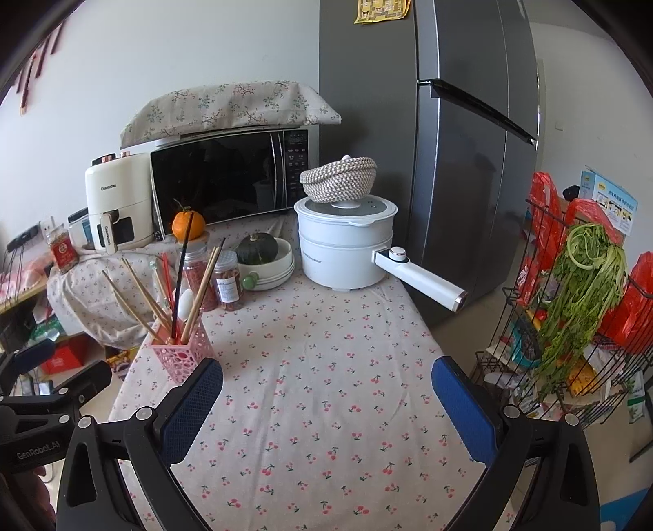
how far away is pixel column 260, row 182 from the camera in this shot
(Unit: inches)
25.3 in.
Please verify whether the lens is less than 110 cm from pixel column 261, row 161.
Yep
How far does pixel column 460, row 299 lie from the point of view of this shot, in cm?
It's 38.4 cm away.
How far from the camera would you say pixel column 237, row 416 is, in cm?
31.4 cm or so.
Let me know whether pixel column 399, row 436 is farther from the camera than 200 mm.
Yep
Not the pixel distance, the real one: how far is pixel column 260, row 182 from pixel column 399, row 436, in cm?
Just about 67.1 cm.
